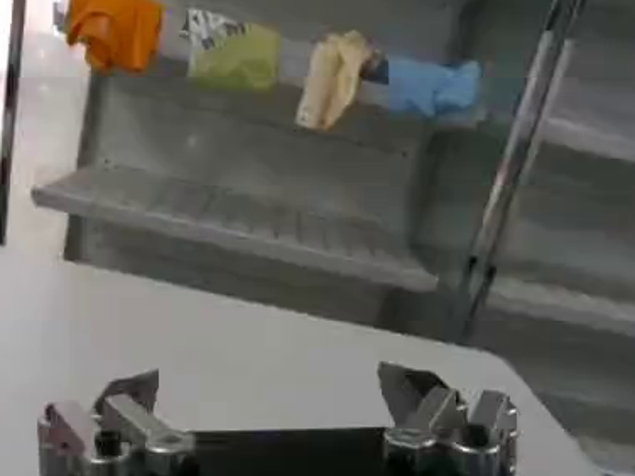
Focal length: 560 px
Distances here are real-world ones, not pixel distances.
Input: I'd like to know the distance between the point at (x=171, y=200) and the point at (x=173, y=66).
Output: ~0.3 meters
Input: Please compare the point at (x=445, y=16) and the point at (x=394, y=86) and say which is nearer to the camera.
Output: the point at (x=394, y=86)
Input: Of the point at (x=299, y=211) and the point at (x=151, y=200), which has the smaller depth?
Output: the point at (x=151, y=200)
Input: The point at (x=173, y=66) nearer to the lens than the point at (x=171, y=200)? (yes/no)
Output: yes
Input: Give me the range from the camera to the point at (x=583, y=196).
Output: ~1.5 meters
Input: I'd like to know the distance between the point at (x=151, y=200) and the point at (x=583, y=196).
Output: ~1.1 meters
